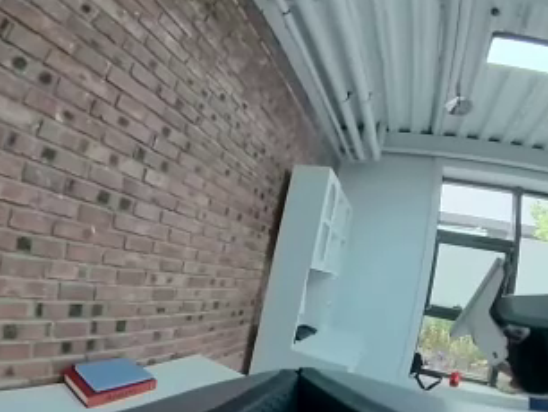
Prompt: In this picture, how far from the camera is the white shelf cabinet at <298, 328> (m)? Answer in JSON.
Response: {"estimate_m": 2.038}

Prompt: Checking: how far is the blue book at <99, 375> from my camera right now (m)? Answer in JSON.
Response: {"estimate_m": 0.672}

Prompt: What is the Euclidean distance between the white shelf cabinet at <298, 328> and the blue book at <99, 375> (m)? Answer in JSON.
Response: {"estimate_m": 1.512}

